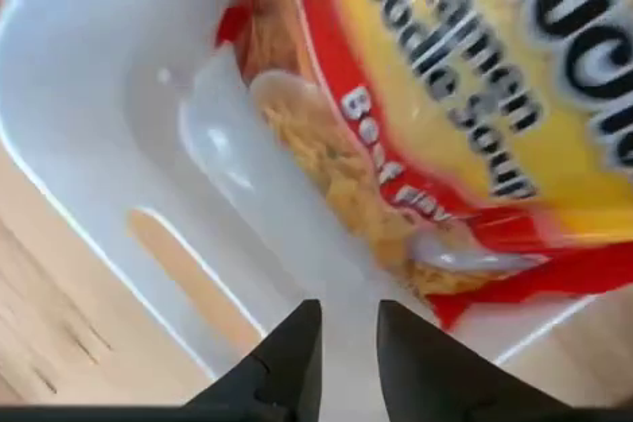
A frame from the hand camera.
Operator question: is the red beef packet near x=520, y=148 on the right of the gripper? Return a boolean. true
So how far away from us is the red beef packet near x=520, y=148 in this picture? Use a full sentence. The picture puts the red beef packet near x=520, y=148 at a depth of 0.088 m.
